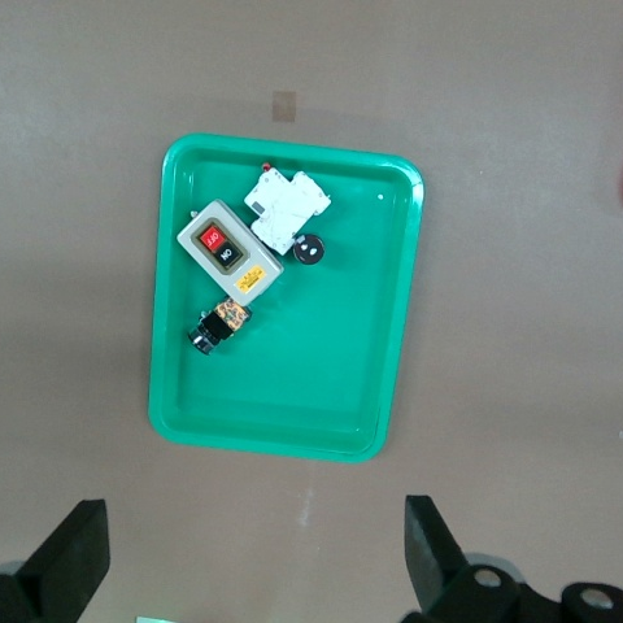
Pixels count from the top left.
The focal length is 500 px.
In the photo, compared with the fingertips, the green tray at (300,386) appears higher.
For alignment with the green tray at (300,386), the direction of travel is right.
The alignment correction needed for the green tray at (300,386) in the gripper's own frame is 20 millimeters to the right and 52 millimeters down.
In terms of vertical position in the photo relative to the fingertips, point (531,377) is further up.
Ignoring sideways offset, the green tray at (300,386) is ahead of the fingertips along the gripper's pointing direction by 405 millimeters.
